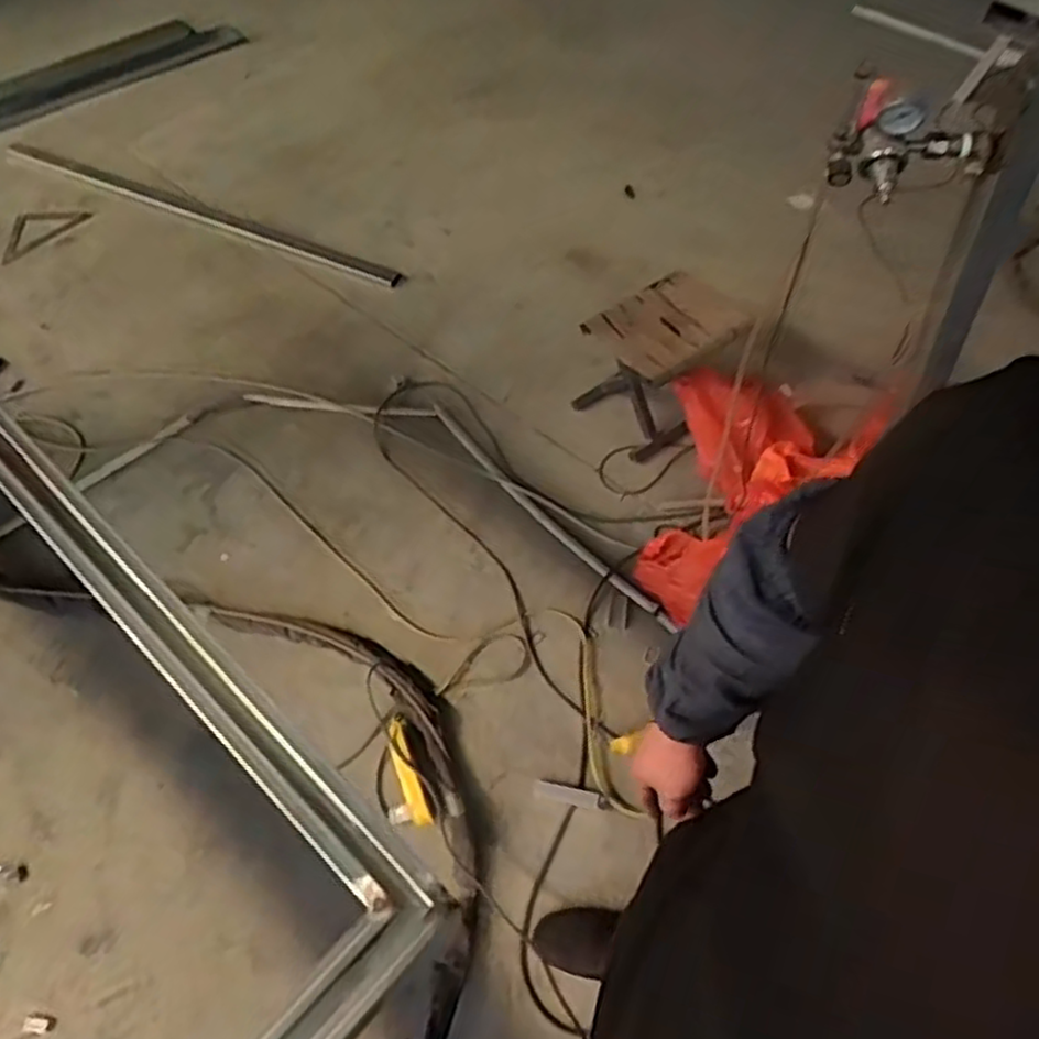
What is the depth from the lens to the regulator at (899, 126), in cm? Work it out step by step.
Opposite edges: (845, 123), (983, 172)
True size across the line of sight ≈ 17.5 cm
Size in the image = √((983 − 845)² + (172 − 123)²) = 146 px
Focal length ≈ 810 px
Depth = focal length × true size / size in the image = 810 × 17.5 / 146 = 97.1 cm
